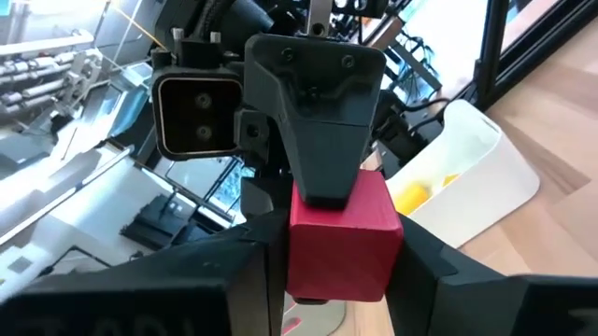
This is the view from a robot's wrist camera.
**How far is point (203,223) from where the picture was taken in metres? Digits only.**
4.83

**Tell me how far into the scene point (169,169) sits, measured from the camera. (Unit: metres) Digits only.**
5.09

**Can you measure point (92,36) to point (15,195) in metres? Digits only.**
2.04

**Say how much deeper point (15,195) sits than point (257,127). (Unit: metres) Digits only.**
3.28

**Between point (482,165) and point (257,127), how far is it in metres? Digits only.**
0.24

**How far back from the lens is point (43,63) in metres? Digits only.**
3.02

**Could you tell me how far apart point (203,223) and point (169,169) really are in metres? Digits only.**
1.12

